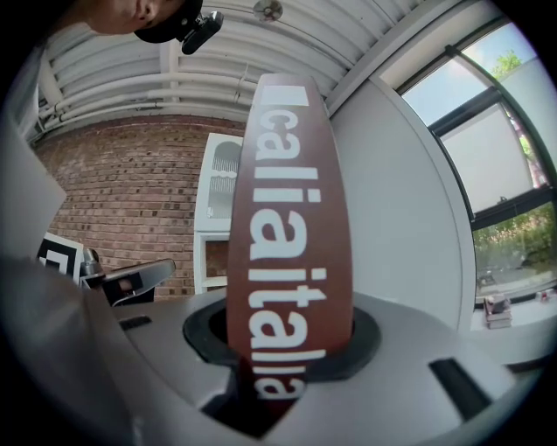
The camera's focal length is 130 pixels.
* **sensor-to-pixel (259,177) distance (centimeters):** 6.1
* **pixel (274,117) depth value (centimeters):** 7.0
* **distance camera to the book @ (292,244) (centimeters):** 5.4
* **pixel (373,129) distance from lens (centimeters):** 93.6
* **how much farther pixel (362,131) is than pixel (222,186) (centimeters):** 35.8
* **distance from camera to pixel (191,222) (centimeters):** 85.9
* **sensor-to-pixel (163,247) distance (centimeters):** 73.7
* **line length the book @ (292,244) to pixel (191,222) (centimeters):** 102.2
